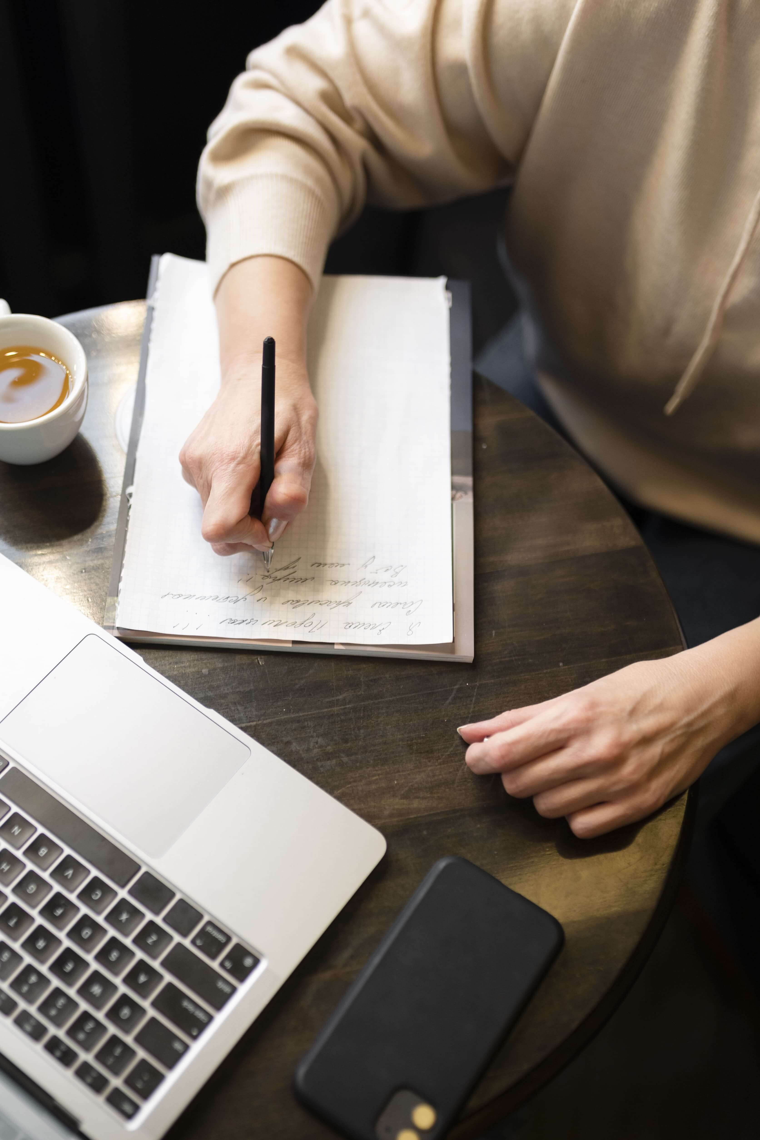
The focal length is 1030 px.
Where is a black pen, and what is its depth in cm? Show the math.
Pixel: (267, 437)
Endpoints: (264, 564), (269, 336)
Size in pixels = √((269 − 264)² + (564 − 336)²) = 228 px
Actual size ≈ 13.7 cm
Distance = focal length × actual size / size in pixels = 1030 × 13.7 / 228 = 61.9 cm
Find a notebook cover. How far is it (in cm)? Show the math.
Pixel: (458, 511)
Endpoints: (110, 586), (472, 470)
Size in pixels = √((472 − 110)² + (586 − 470)²) = 380 px
Actual size ≈ 25.0 cm
Distance = focal length × actual size / size in pixels = 1030 × 25.0 / 380 = 67.8 cm
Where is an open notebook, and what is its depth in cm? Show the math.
Pixel: (357, 490)
Endpoints: (199, 644), (453, 282)
Size in pixels = √((453 − 199)² + (644 − 282)²) = 442 px
Actual size ≈ 29.1 cm
Distance = focal length × actual size / size in pixels = 1030 × 29.1 / 442 = 67.8 cm
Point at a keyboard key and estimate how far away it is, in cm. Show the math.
Pixel: (198, 976)
Endpoints: (167, 953), (228, 1000)
Size in pixels = √((228 − 167)² + (1000 − 953)²) = 77 px
Actual size ≈ 3.9 cm
Distance = focal length × actual size / size in pixels = 1030 × 3.9 / 77 = 52.2 cm
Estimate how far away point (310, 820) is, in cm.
57.1
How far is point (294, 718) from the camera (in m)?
0.61
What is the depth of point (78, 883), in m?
0.54
